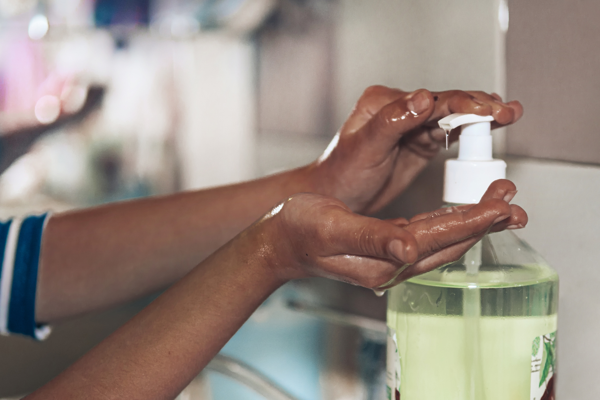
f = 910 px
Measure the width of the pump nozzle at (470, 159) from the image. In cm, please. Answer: 3.3cm
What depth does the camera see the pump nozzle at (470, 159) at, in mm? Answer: 508mm
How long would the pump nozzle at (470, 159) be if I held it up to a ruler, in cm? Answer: 4.9cm
